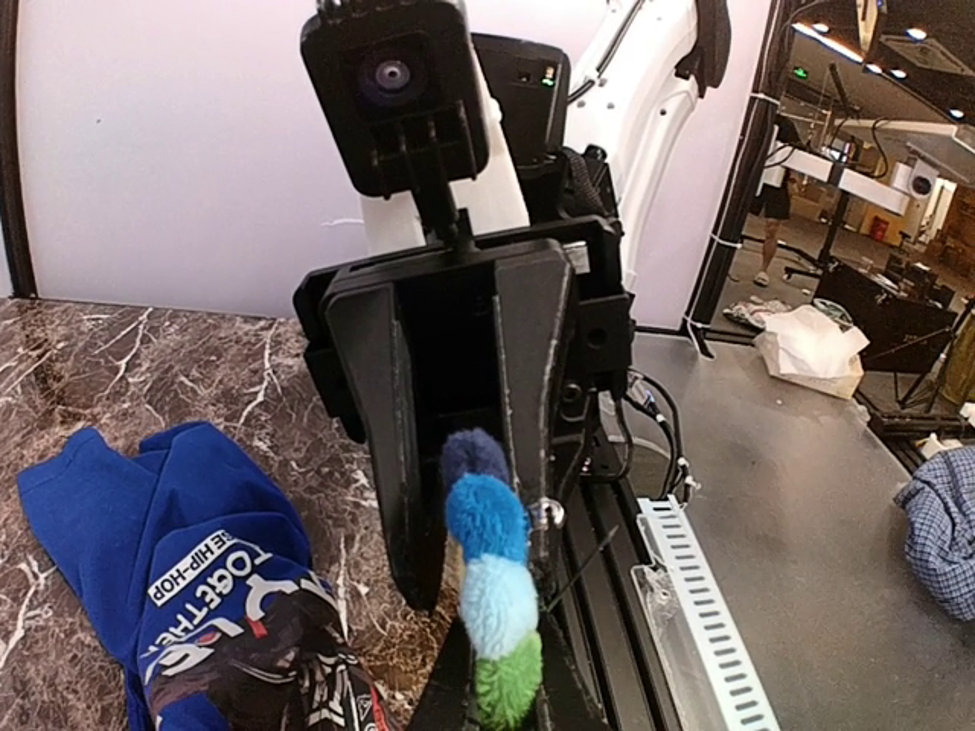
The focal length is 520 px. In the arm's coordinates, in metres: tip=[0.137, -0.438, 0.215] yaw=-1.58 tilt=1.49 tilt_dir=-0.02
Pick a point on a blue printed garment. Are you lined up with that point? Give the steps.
Blue printed garment: at (180, 549)
Where the gripper would land if it went straight down: (492, 639)
Offset right in the picture: about -0.151 m
Offset up in the picture: about 0.106 m
Picture right, in the arm's axes = (cos(yaw), sin(yaw)) = (cos(-1.58), sin(-1.58)) = (-0.009, -1.000)
Picture up, in the arm's axes = (-sin(yaw), cos(yaw)) = (1.000, -0.009)
Move = offset right * picture right + offset up * picture up = -0.151 * (-0.009, -1.000) + 0.106 * (1.000, -0.009) = (0.107, 0.150) m
Goal = tip + move = (0.137, -0.438) + (0.107, 0.150) = (0.244, -0.288) m
Length of the move = sqrt(0.107^2 + 0.150^2) = 0.184 m
Lined up (within 0.02 m)? 0.184 >= 0.02, so no
